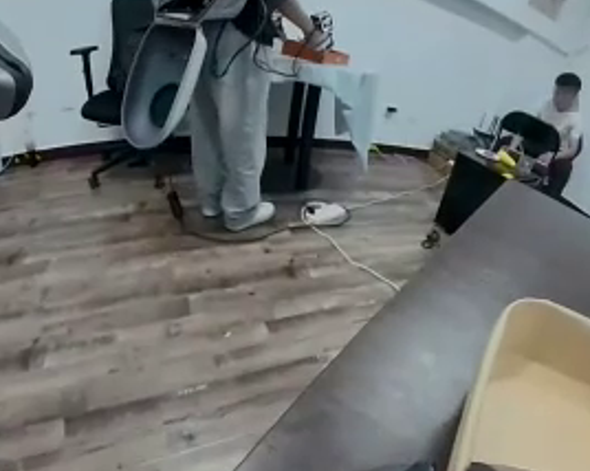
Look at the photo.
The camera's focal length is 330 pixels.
Let me know how far beyond the container at x=577, y=408 pixel x=384, y=130 sits along the viewing direction. (Unit: meters) Round it.
Roughly 2.8m farther from the camera.

Which one is closer to the lens, pixel x=476, y=157 or pixel x=227, y=282, in this image?
Pixel x=227, y=282 is closer to the camera.

Find the depth of pixel x=274, y=293. (Unit: meters) Round it.
Pixel x=274, y=293 sits about 1.4m away.

Hey, which is nearer the camera, pixel x=555, y=152 or pixel x=245, y=42?
Pixel x=245, y=42 is closer to the camera.

From this vantage point, how far off is pixel x=232, y=45 (meters)? Round it.
Maybe 1.3m.

Next, the distance between pixel x=245, y=42 and pixel x=476, y=157. (Unit: meters) Round it.
1.3m

